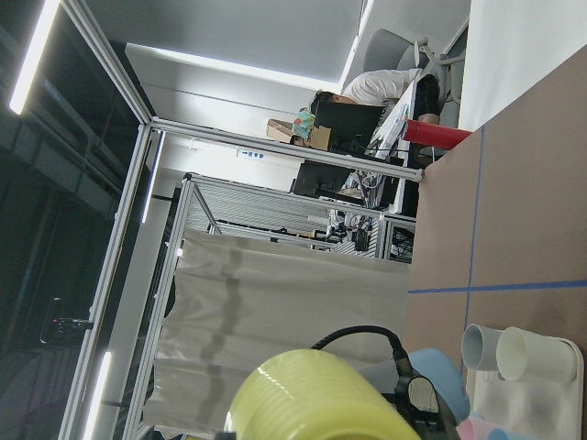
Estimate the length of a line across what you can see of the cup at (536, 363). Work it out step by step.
True size ~ 6.3 cm
Endpoints: (536, 334), (536, 380)
Size in the image = 380 - 334 = 46 px
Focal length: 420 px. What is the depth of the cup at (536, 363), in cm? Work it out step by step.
Distance from the camera = focal length * true size / size in the image = 420 * 6.3 / 46 = 57.5 cm
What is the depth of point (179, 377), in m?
1.791
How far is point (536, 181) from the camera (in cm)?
77.5
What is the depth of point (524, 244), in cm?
77.7
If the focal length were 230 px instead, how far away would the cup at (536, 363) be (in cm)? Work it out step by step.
Distance from the camera = focal length * true size / size in the image = 230 * 6.3 / 46 = 31.5 cm
